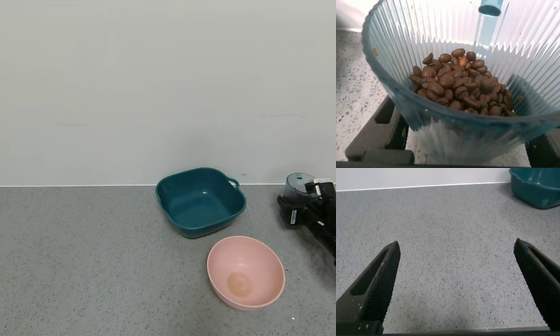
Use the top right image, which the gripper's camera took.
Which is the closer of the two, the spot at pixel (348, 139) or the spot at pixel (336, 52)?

the spot at pixel (348, 139)

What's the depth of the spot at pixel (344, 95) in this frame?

173 mm

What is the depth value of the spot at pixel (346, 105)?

165 mm

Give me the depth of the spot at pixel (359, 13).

223 mm

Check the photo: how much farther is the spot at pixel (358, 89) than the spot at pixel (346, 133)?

32 mm

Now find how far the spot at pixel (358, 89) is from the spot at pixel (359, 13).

120 mm

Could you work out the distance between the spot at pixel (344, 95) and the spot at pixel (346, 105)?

15 mm

